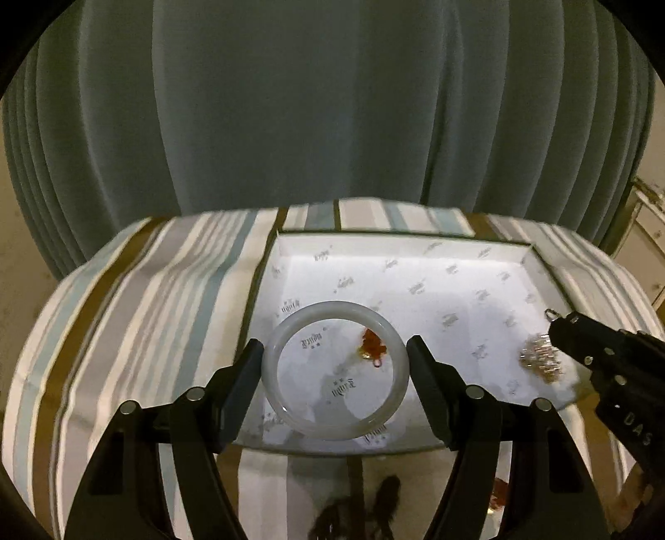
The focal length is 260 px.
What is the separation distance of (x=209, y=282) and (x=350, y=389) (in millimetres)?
182

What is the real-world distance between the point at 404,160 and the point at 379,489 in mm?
613

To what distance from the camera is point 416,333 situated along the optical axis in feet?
0.692

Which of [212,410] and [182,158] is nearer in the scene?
[212,410]

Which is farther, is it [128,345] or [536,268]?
[536,268]

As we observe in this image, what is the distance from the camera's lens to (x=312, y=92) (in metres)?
0.431

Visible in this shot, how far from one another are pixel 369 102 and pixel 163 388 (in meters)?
0.591

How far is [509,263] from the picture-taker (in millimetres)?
283

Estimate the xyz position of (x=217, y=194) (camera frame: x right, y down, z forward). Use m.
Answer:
(-0.309, -0.217, 0.586)

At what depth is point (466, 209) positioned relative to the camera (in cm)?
66.5

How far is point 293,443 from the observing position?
0.143m

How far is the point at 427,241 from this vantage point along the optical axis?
0.269 metres

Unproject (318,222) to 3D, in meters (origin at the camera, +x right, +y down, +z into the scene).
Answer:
(-0.025, -0.077, 0.350)

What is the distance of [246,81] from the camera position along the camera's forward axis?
0.397 meters

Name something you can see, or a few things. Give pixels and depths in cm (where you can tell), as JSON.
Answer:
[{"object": "dark beaded strand", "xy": [389, 496]}, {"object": "small red charm", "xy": [372, 348], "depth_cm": 18.9}, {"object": "white-lined box", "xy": [457, 283], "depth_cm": 25.7}, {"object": "pale bangle", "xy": [291, 416]}, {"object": "grey-green curtain", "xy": [333, 104], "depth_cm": 45.2}]

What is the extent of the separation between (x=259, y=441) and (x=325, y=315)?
0.347 feet

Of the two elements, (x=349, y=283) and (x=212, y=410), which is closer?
(x=212, y=410)

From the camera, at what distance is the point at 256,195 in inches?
23.62
